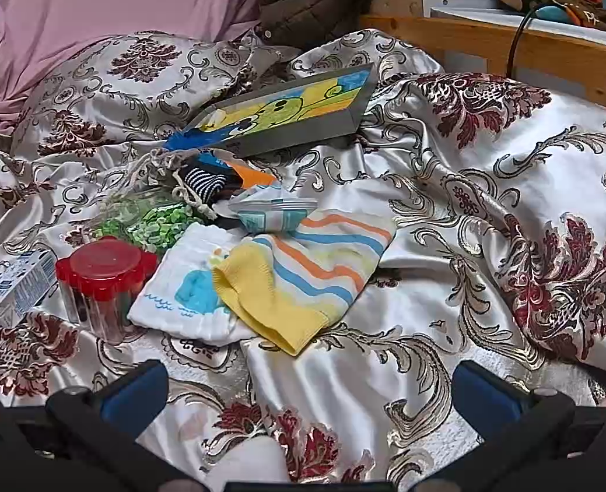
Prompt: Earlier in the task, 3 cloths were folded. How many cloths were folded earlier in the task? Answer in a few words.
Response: 3 cloths

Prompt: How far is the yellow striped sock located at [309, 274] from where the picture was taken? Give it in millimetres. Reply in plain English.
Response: The depth is 387 mm.

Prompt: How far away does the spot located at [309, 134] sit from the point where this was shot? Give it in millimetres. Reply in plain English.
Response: It's about 648 mm away.

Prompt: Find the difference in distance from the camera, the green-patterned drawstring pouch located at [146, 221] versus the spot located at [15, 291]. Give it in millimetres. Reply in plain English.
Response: The green-patterned drawstring pouch located at [146, 221] sits 86 mm further back.

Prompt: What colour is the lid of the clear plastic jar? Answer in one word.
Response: Red

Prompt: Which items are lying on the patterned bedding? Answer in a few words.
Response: A lidded jar, folded cloths, a drawstring bag, a box and a framed picture

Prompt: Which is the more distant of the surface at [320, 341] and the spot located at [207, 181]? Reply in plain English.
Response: Farther: the spot located at [207, 181]

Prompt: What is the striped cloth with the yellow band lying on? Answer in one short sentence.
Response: It lies on the patterned bedding, partly over a white cloth.

